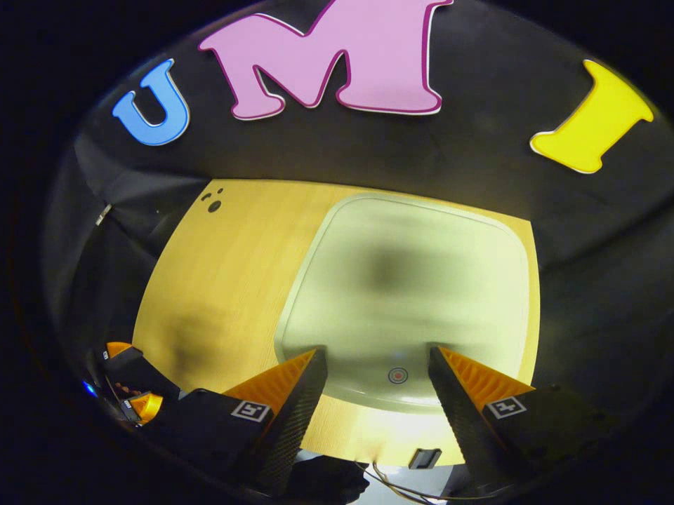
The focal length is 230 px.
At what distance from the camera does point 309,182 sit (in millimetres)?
635

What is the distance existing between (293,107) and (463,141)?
0.282 m

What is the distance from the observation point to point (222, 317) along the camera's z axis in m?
0.465

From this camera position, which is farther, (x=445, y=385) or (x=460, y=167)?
(x=460, y=167)

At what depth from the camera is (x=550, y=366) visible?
0.349 m

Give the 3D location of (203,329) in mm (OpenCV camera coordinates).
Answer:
(-335, 203, 457)

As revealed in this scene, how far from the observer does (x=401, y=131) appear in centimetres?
30.6

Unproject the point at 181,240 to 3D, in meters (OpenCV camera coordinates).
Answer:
(-0.525, -0.049, 0.625)

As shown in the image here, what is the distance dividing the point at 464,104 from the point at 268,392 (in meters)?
0.380

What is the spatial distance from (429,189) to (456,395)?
50.3 centimetres

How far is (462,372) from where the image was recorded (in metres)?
0.095

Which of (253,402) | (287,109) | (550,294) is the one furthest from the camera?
(550,294)

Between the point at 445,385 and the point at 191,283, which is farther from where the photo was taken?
the point at 191,283

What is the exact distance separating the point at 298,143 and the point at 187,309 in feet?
1.734

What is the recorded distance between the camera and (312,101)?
27.5 centimetres

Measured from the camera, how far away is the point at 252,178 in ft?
2.197

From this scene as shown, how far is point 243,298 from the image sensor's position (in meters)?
0.482
